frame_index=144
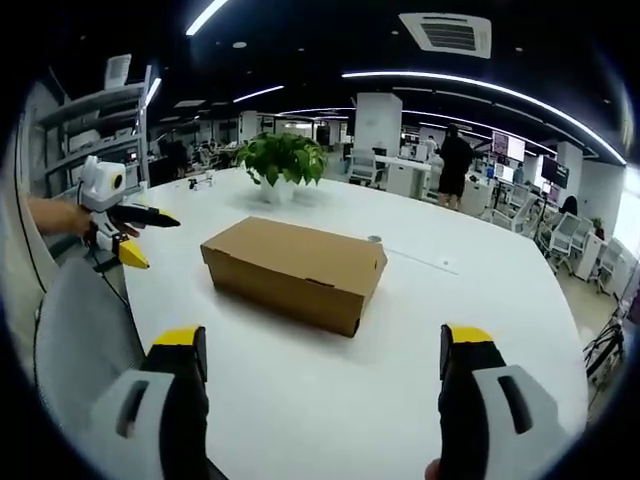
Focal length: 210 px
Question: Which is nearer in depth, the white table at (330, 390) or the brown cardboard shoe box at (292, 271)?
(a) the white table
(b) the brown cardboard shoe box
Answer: (a)

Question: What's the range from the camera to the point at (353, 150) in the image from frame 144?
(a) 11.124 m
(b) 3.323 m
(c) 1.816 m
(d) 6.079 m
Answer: (b)

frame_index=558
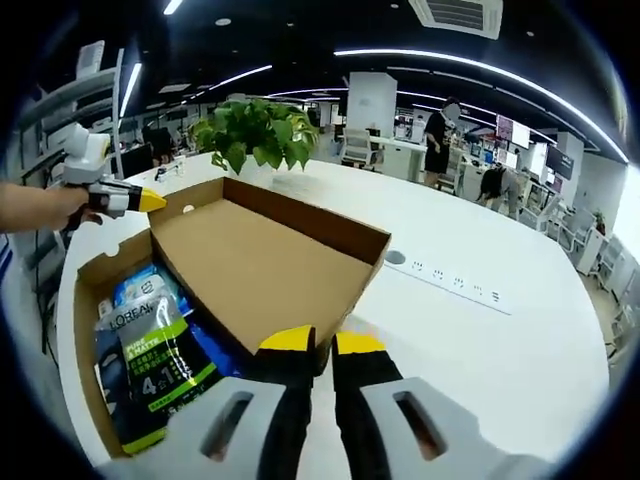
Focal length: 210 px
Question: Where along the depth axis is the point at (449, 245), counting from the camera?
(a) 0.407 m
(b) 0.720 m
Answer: (a)

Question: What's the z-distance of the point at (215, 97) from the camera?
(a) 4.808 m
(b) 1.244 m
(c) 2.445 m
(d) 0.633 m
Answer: (a)

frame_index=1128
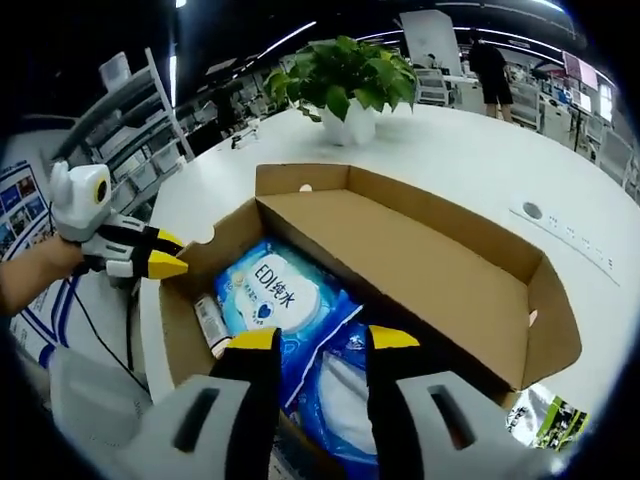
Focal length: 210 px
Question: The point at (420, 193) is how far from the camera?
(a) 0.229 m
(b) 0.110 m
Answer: (a)

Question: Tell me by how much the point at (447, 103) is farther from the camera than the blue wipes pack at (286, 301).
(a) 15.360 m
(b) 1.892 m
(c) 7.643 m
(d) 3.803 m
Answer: (b)

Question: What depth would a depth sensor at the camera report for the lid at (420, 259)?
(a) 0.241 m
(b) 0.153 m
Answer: (b)

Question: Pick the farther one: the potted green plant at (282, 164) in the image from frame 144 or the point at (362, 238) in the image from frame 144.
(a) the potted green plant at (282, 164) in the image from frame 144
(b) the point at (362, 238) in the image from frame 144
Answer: (a)

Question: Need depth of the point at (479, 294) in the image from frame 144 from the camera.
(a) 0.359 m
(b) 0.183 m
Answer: (a)

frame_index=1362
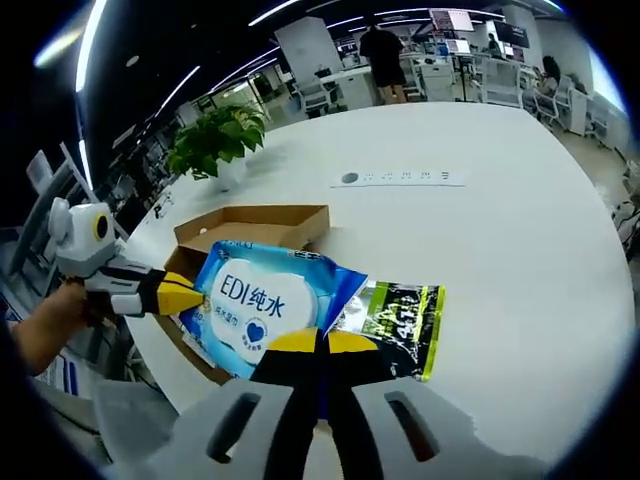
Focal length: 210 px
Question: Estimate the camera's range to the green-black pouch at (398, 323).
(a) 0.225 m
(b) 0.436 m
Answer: (a)

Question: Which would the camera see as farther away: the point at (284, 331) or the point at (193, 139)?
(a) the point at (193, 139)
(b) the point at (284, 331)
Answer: (a)

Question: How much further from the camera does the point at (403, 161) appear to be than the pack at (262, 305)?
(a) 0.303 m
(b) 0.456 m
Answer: (a)

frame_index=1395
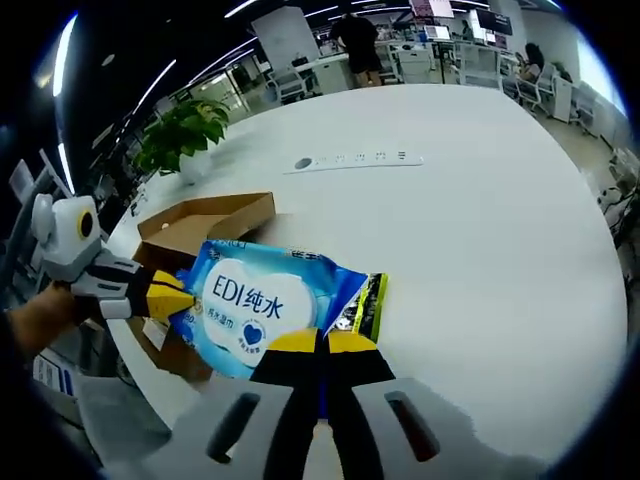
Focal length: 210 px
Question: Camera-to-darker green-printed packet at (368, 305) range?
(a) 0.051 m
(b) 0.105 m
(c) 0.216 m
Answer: (c)

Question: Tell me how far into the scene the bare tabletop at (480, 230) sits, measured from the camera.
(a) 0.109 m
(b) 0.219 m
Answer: (b)

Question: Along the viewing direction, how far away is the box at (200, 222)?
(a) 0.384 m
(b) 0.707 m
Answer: (a)

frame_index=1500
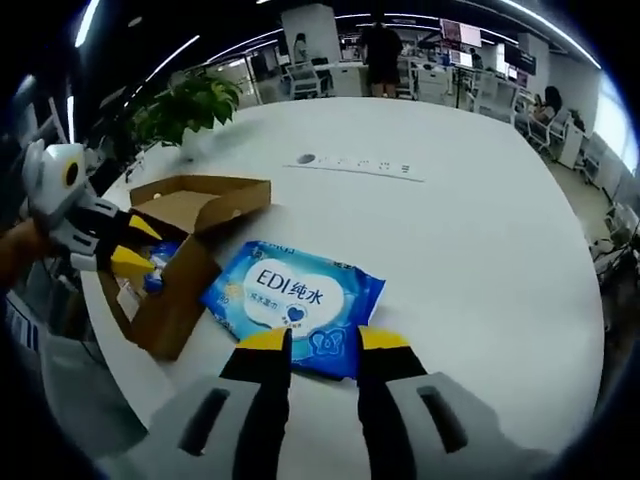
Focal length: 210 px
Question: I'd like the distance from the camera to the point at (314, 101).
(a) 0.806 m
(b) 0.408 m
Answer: (a)

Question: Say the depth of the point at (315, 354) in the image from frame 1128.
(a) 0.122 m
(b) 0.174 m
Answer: (a)

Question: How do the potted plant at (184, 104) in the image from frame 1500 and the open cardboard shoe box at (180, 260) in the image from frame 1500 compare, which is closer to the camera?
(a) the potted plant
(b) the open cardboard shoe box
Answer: (b)

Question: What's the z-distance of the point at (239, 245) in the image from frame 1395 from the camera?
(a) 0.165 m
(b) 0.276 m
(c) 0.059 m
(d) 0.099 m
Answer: (a)

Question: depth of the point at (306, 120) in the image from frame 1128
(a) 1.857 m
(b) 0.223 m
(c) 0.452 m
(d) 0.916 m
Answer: (d)

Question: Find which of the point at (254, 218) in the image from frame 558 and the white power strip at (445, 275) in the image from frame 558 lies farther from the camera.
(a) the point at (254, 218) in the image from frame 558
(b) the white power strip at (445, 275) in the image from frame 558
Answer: (b)

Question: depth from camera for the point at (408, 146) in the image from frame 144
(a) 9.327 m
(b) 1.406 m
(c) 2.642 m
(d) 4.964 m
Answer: (d)

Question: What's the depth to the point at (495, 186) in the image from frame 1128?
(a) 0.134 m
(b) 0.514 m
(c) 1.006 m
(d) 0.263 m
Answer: (d)

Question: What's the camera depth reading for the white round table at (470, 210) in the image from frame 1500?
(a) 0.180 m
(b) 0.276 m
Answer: (b)

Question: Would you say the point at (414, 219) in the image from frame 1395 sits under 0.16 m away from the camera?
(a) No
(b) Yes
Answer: (a)

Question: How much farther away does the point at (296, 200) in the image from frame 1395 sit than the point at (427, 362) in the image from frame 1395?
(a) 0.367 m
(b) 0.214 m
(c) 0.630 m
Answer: (b)

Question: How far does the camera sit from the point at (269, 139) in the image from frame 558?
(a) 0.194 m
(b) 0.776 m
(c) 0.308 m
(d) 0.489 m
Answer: (d)

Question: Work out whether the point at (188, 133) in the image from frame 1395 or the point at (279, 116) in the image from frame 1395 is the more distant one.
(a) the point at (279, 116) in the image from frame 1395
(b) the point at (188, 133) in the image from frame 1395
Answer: (a)

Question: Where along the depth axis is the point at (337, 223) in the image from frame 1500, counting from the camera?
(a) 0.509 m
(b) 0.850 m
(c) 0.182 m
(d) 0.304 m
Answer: (d)

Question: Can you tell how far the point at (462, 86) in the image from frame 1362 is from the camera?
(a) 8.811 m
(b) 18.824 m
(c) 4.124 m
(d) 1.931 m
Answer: (d)

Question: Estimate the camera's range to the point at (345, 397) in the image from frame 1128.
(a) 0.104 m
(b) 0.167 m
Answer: (a)

